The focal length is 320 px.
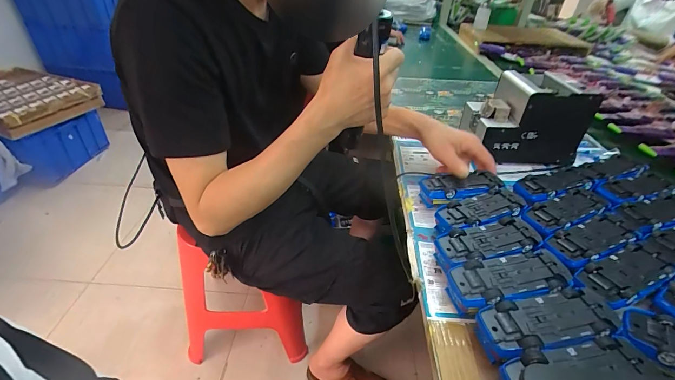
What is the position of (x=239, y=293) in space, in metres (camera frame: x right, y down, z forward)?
(-0.356, 0.377, 1.178)

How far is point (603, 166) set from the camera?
574 millimetres

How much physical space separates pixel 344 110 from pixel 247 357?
914mm

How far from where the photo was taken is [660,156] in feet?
2.200

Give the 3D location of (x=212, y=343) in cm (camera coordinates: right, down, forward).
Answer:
(-40.5, 49.6, 104.7)

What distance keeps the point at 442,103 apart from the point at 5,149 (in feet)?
6.470

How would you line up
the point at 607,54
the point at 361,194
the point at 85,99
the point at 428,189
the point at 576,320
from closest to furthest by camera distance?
the point at 576,320 < the point at 428,189 < the point at 361,194 < the point at 607,54 < the point at 85,99

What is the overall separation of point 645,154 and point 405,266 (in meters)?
0.620

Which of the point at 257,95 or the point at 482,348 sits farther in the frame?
the point at 257,95

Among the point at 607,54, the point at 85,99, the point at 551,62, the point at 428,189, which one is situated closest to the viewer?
the point at 428,189

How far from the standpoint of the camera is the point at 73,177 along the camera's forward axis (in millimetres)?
1707

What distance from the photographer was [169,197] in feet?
2.262

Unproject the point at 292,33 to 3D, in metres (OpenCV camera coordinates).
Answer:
(-0.086, -0.296, 0.613)

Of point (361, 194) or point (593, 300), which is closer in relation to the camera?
point (593, 300)

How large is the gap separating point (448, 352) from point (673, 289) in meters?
0.267

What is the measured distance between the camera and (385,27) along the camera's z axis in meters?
0.389

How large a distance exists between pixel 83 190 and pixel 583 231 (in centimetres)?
210.0

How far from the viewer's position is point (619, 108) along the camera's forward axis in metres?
0.881

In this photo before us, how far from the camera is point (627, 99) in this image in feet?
3.058

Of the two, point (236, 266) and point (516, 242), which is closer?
point (516, 242)

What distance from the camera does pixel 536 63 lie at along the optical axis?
50.92 inches

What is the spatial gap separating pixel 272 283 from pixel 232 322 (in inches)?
11.48

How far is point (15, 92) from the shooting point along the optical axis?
1698mm
